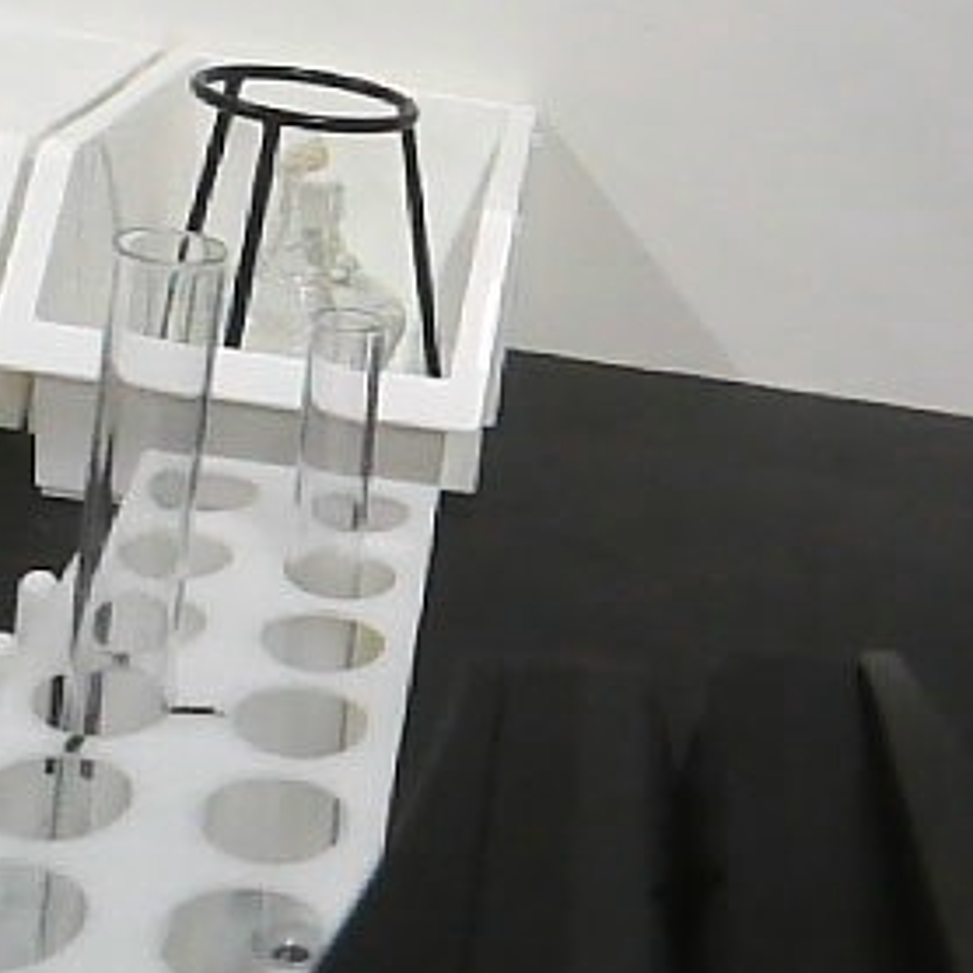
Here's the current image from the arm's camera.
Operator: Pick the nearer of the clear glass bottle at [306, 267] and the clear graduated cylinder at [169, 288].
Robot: The clear graduated cylinder
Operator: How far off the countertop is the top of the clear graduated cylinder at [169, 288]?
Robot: 0.170 meters
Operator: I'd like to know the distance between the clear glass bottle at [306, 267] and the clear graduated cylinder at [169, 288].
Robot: 0.346 meters
